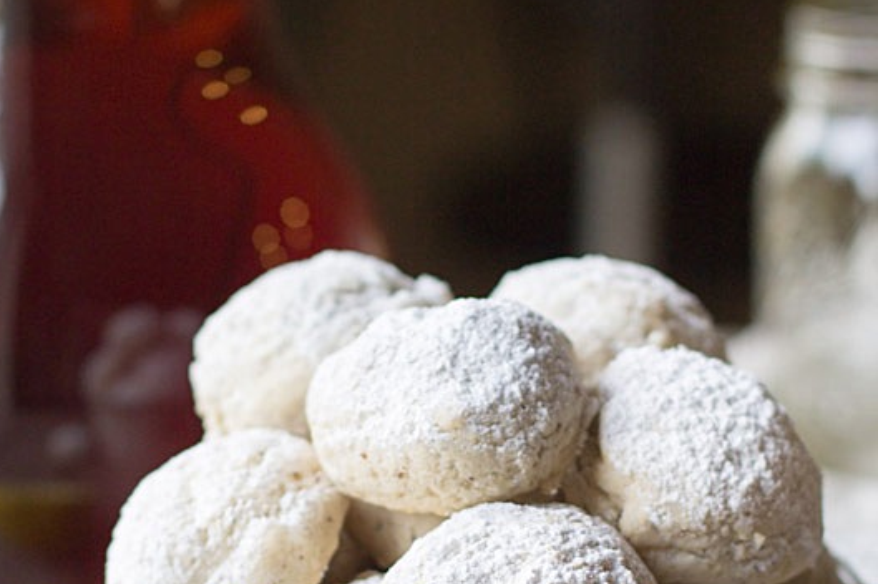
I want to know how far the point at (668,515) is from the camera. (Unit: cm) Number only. 41.6
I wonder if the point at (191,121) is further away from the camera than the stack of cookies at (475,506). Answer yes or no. Yes.
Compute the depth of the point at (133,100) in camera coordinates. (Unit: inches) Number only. 21.9
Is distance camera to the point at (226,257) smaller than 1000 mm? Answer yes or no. Yes.
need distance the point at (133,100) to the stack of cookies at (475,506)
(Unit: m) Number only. 0.172
